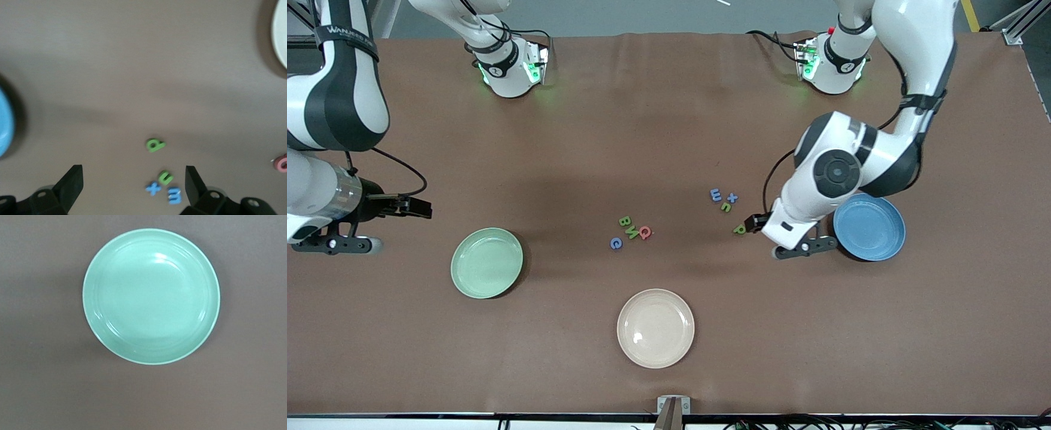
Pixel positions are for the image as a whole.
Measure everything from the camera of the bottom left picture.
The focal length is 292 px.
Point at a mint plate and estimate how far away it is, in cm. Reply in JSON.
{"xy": [150, 295], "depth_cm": 43.7}
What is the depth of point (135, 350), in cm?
45.1
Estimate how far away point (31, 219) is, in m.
0.404
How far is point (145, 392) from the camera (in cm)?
48.3
